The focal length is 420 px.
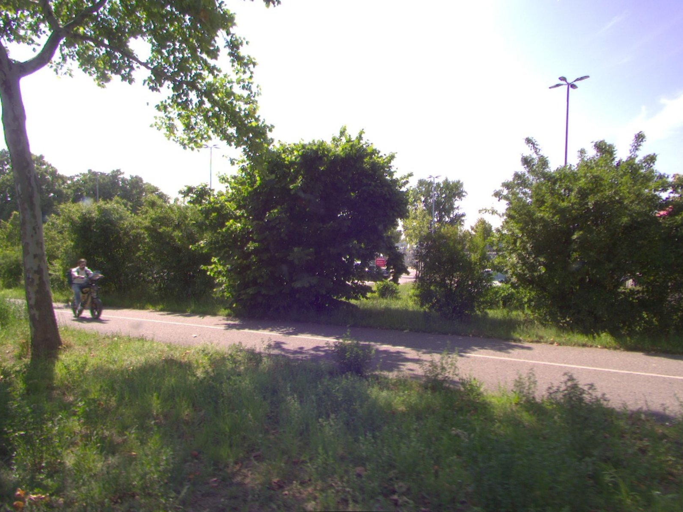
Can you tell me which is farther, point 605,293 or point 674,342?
point 605,293

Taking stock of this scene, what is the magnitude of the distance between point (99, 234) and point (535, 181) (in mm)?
15829

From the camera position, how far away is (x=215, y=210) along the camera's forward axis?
40.5 feet

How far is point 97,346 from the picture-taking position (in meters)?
6.87

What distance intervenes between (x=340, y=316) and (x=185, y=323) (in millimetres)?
3975

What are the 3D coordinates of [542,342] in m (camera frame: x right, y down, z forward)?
(3.82, 1.59, 7.91)

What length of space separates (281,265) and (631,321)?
27.2 ft

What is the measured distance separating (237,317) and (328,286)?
296cm

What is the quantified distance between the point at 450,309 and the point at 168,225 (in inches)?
451

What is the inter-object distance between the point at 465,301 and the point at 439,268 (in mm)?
1020

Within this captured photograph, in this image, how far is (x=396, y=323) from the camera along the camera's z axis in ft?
32.2

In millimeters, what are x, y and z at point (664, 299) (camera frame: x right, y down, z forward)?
(6505, 838, 8357)

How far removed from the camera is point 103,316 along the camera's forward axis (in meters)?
12.4

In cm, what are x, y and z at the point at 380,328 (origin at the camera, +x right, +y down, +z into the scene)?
(92, 163, 980)

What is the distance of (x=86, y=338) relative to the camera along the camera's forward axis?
7.58 meters

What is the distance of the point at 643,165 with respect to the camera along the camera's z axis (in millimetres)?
8672

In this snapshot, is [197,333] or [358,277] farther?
[358,277]

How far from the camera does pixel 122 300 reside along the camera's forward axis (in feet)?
51.9

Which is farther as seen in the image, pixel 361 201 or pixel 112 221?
pixel 112 221

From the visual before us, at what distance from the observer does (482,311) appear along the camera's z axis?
1047cm

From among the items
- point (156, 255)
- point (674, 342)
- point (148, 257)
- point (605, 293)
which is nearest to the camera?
point (674, 342)

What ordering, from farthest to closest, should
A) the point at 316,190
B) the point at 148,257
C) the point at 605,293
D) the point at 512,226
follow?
the point at 148,257
the point at 316,190
the point at 512,226
the point at 605,293

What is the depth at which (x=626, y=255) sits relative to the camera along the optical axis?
308 inches
